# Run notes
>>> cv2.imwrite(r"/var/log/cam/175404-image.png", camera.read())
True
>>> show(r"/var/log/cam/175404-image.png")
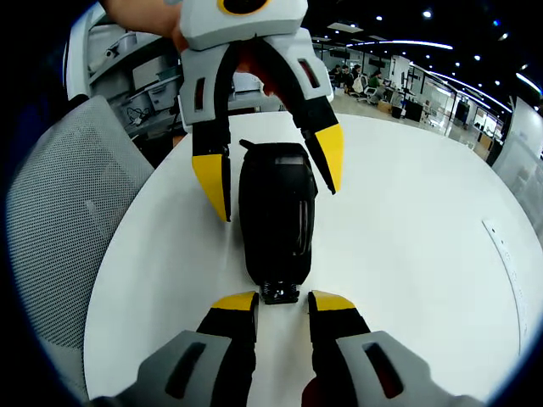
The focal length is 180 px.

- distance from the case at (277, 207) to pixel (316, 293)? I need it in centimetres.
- 6.3 cm
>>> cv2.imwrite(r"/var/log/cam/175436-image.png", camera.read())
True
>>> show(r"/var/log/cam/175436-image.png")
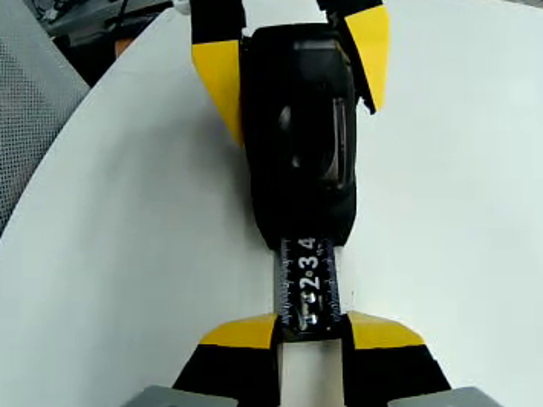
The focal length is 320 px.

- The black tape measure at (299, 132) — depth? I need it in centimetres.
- 12.0 cm
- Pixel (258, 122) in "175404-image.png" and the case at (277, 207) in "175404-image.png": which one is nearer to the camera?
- the case at (277, 207) in "175404-image.png"
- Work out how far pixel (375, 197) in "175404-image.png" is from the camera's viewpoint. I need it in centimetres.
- 20.0 cm
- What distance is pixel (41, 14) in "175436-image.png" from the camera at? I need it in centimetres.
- 102.2 cm
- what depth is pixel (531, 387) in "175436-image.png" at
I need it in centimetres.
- 9.2 cm
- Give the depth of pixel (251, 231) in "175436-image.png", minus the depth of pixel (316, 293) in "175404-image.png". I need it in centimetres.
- 6.0 cm
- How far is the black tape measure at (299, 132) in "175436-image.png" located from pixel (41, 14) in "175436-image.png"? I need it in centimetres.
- 161.9 cm
